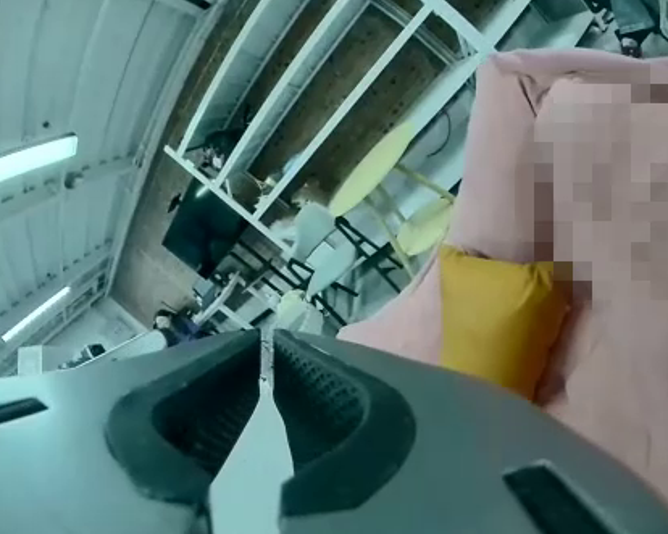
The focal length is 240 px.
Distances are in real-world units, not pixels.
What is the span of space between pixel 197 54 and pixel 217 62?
9.25 inches

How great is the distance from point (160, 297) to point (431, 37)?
5.058 metres

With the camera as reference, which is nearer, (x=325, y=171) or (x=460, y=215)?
(x=460, y=215)

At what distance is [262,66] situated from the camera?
1.599m

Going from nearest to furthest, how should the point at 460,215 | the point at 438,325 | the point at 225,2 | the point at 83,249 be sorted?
the point at 460,215
the point at 438,325
the point at 225,2
the point at 83,249

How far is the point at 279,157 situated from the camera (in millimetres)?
2099

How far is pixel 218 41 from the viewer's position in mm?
1468

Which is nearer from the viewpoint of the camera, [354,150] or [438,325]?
[438,325]

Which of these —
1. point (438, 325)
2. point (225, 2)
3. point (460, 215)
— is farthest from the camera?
point (225, 2)

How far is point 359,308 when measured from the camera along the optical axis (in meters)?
1.859

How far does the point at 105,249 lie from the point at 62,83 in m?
3.293

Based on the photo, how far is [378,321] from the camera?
1.985ft

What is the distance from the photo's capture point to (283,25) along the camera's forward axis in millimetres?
1336

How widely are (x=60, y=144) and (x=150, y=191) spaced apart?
1690 millimetres

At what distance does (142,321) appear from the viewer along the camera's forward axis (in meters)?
4.353

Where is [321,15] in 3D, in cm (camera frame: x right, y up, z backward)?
(3.5, 197.7, -135.5)

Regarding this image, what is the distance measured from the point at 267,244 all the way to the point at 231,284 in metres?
0.654

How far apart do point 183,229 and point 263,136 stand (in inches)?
51.62

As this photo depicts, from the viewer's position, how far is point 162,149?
2144 mm

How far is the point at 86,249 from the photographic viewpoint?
8.667ft

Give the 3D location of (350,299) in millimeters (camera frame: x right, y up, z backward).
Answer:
(135, -255, -2004)

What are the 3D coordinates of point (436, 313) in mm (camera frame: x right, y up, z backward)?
(192, -90, -471)
